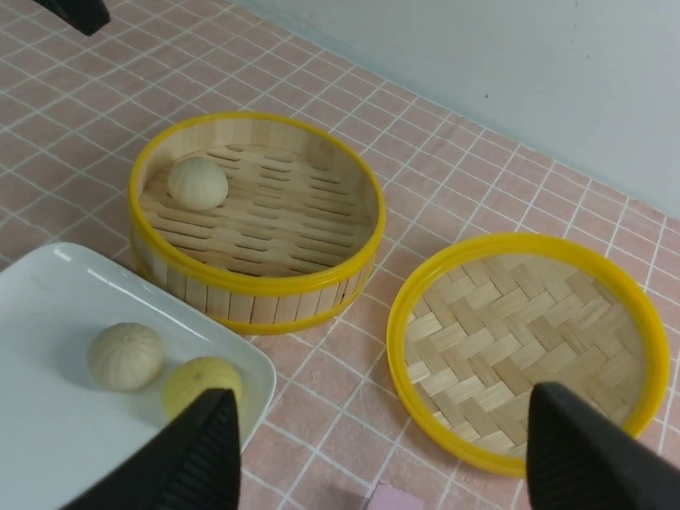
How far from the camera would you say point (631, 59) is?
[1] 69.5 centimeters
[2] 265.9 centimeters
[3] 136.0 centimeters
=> [1]
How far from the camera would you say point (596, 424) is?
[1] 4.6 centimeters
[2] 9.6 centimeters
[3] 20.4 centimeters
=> [2]
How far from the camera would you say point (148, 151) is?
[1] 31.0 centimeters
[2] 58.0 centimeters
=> [2]
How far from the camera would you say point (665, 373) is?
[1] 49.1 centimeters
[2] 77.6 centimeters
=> [1]
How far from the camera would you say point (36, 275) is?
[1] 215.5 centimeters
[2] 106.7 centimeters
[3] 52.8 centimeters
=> [3]
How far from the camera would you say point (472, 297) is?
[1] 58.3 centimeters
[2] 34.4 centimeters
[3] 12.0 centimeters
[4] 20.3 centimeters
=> [1]
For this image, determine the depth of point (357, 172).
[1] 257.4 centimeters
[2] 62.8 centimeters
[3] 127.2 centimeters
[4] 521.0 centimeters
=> [2]
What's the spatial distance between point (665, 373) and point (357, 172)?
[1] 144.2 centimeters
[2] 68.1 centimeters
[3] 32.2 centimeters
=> [3]
